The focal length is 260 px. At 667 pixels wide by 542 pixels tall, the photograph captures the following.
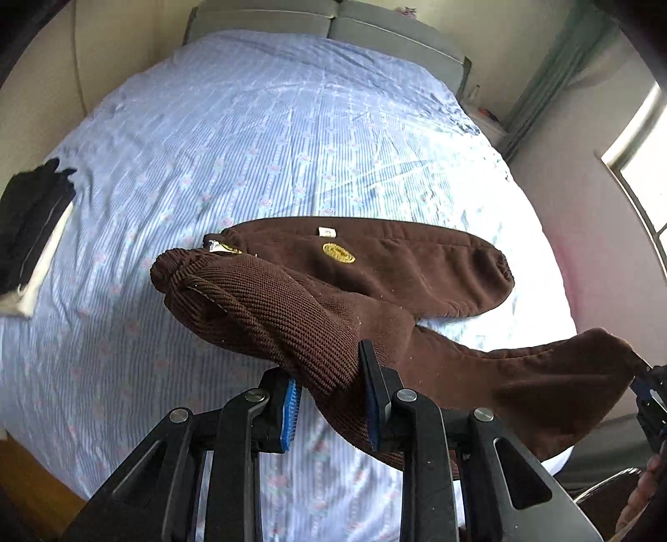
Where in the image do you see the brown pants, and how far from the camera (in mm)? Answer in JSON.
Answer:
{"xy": [375, 267], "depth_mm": 360}

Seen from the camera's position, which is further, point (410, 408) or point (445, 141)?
point (445, 141)

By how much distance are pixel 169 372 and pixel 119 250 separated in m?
0.207

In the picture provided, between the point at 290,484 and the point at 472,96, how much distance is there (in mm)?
2441

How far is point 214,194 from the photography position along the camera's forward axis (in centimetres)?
37.4

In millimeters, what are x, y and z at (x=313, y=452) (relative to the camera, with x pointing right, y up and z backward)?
(-20, -205, -261)

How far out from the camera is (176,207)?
347 mm

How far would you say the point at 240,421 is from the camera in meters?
0.062

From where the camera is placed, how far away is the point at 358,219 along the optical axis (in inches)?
15.22

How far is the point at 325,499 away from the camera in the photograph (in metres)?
0.237

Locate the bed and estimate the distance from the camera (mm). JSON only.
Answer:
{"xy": [292, 125], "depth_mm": 502}

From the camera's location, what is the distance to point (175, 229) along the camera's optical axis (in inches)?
12.95

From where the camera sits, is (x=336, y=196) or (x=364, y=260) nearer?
(x=364, y=260)

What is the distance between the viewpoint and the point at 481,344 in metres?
0.382

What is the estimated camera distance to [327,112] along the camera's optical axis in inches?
22.33

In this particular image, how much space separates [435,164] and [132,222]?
69.2 centimetres

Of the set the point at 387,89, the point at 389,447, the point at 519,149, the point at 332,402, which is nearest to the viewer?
the point at 389,447

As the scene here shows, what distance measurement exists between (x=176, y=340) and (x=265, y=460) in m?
0.182

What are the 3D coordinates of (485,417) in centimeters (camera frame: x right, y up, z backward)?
(4.7, -4.1, -5.9)
